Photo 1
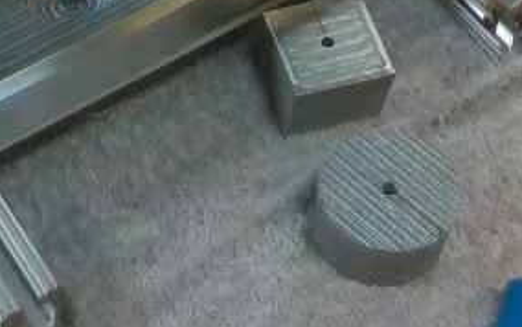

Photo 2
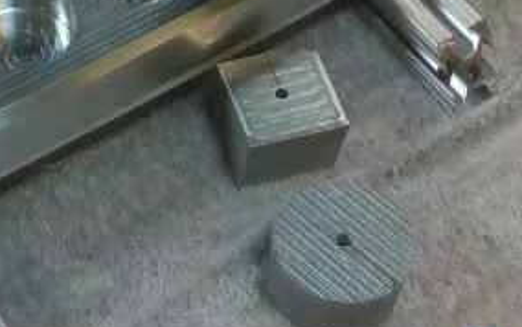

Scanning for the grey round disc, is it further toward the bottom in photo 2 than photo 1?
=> yes
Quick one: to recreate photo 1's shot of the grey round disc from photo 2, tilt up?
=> no
